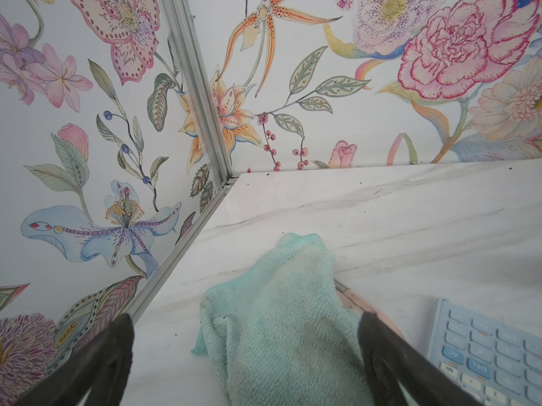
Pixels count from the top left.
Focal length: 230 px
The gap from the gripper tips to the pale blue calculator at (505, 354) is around 18.8 centimetres.
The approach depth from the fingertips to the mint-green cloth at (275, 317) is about 4.4 centimetres.
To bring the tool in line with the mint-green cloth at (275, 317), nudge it right.
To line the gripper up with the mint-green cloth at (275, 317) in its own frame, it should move 2.0 centimetres right and 5.2 centimetres down.
